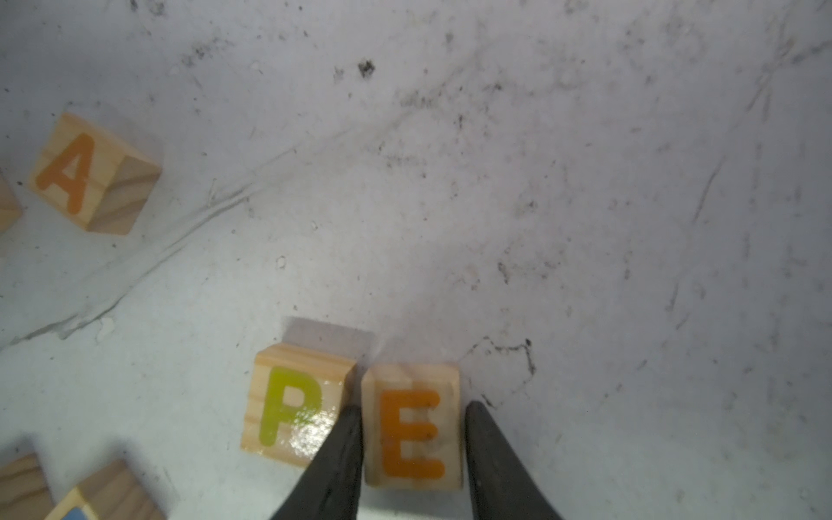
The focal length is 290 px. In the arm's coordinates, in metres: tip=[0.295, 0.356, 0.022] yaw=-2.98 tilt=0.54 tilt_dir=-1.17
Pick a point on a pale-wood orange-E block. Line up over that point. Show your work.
Pale-wood orange-E block: at (412, 433)
Going straight down, the gripper lands at: (412, 421)
Offset right in the image ≈ 0.001 m
Offset up in the image ≈ 0.002 m
Image right, in the arm's axes = (cos(yaw), sin(yaw)) = (cos(-2.98), sin(-2.98)) = (-0.987, -0.161)
Image up, in the arm's axes = (-sin(yaw), cos(yaw)) = (0.161, -0.987)
Move = offset right × image right + offset up × image up = 0.001 × (-0.987, -0.161) + 0.002 × (0.161, -0.987) = (-0.001, -0.002) m
New position = tip + move = (0.295, 0.356) + (-0.001, -0.002) = (0.294, 0.354) m
Length of the move = √((-0.001)² + (-0.002)²) = 0.002 m
Already lined up (within 0.02 m)? 0.002 < 0.02, so yes
